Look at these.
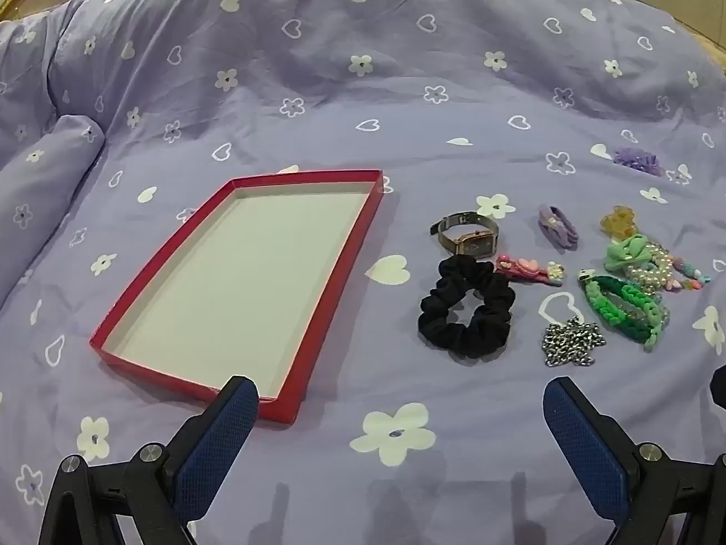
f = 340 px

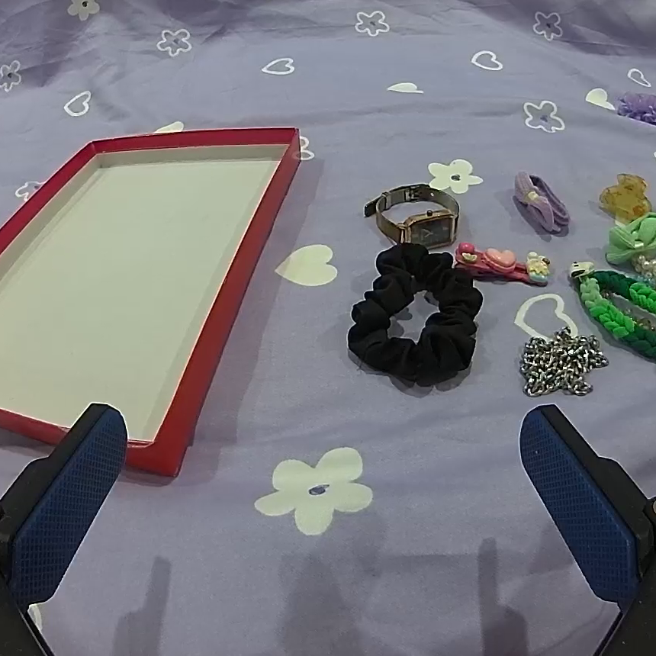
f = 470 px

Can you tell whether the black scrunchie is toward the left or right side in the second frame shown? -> right
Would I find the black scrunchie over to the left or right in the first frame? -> right
